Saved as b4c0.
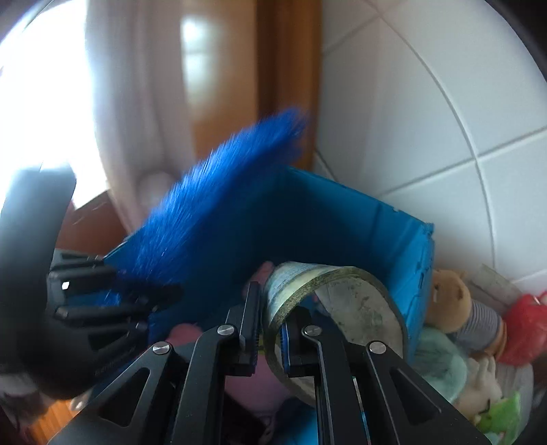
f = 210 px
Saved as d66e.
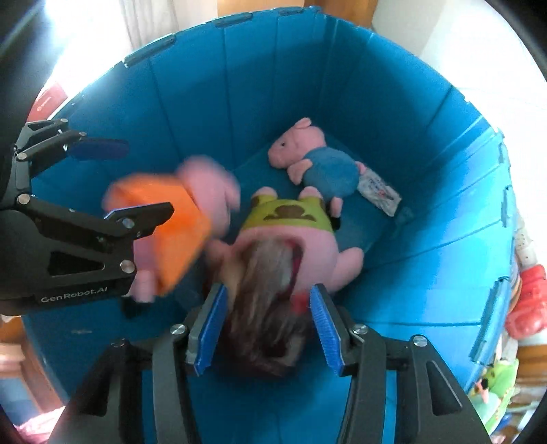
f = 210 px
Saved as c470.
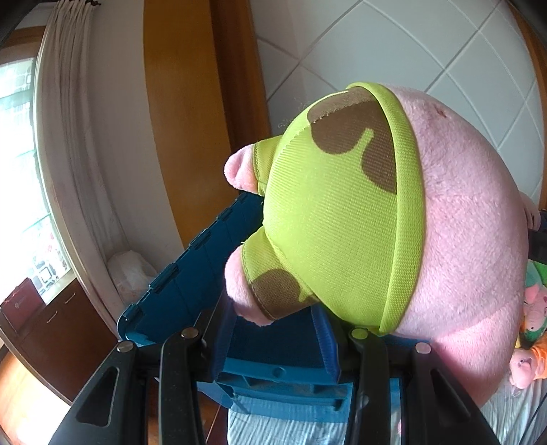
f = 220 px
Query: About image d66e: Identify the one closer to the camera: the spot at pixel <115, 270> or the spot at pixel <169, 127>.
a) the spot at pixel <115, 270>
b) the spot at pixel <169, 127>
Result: a
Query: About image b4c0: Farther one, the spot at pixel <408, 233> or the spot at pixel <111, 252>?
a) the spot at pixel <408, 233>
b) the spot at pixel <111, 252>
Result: a
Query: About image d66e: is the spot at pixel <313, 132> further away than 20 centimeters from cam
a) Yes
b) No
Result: a
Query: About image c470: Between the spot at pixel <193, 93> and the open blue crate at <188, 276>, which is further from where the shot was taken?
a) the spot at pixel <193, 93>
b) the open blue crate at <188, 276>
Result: a
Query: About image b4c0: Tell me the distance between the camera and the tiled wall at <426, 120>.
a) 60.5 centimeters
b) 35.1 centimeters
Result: b
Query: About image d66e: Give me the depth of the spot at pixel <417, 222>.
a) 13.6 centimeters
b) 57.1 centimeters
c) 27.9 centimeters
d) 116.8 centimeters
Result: c
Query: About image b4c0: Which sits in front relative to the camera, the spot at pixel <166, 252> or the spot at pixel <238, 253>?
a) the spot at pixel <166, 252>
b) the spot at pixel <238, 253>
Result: a
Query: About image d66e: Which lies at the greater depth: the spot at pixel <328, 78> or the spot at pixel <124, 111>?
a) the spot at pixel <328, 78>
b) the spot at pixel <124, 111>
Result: a
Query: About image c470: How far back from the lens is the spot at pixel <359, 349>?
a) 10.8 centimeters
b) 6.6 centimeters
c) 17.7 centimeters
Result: b
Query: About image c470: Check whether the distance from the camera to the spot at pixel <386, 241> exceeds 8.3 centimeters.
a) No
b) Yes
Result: a
